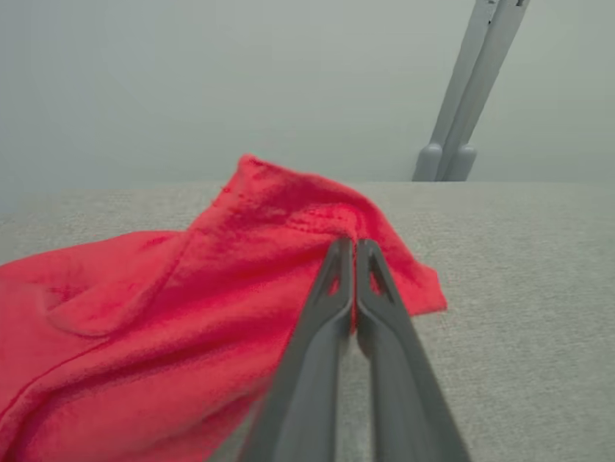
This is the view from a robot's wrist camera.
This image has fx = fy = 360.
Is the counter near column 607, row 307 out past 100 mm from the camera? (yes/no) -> Yes.
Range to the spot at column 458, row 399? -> It's 193 mm away.
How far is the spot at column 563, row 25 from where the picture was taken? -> Its depth is about 464 mm.
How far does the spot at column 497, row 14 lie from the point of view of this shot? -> I'd estimate 456 mm.
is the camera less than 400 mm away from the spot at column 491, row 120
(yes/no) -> No.
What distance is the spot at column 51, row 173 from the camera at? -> Its depth is about 618 mm.
